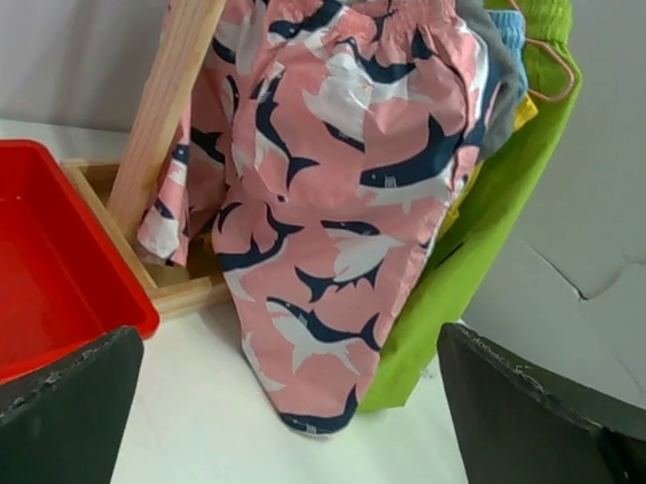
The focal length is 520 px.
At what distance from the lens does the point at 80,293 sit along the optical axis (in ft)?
1.812

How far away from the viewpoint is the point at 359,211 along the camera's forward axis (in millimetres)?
509

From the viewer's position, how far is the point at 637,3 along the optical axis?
816mm

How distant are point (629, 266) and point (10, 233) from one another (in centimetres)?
87.1

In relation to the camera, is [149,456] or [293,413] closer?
[149,456]

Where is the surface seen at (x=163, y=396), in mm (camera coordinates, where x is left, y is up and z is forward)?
(166, -161, 520)

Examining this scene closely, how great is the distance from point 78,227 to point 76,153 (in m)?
0.239

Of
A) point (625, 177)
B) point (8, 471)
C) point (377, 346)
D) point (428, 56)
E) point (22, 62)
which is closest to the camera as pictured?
point (8, 471)

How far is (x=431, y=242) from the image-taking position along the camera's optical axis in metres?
0.492

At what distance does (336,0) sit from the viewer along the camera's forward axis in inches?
19.44

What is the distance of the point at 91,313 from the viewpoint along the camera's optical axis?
0.542 meters

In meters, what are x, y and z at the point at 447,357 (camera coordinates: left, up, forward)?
(-0.033, -0.031, 0.139)

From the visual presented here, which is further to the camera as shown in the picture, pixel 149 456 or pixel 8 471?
pixel 149 456

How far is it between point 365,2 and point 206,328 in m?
0.395

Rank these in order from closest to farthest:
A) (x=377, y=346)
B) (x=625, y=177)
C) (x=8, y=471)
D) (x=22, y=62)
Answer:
1. (x=8, y=471)
2. (x=377, y=346)
3. (x=22, y=62)
4. (x=625, y=177)

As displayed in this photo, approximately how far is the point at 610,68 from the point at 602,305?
0.373m

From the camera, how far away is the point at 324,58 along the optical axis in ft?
1.555

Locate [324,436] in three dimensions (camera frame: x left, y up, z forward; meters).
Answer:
(-0.001, -0.226, 0.590)

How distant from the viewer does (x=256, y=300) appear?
0.567m

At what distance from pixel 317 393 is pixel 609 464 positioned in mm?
519

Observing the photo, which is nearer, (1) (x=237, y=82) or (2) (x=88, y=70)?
(1) (x=237, y=82)

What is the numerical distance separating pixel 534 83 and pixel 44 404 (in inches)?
20.87

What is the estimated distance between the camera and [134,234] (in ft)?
1.946
